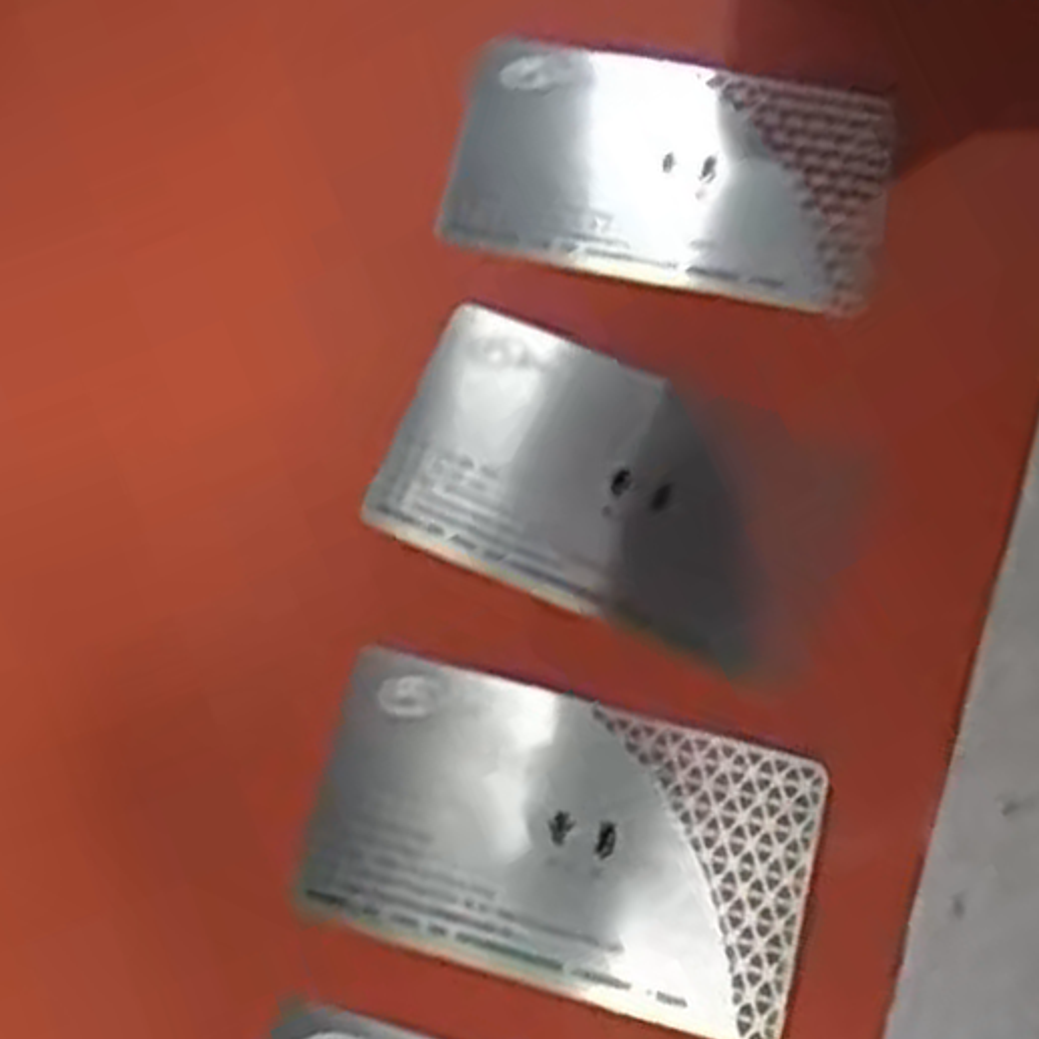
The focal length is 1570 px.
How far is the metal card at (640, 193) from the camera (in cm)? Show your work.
Edge pixels: (455, 139), (885, 211)
True span ≈ 9.0 cm
Span in pixels = √((885 - 455)² + (211 - 139)²) = 436 px
Depth = focal length · true span / span in pixels = 1570 · 9.0 / 436 = 32.4 cm
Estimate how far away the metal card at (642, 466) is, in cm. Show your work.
Edge pixels: (402, 415), (832, 586)
True span ≈ 8.9 cm
Span in pixels = √((832 - 402)² + (586 - 415)²) = 463 px
Depth = focal length · true span / span in pixels = 1570 · 8.9 / 463 = 30.2 cm
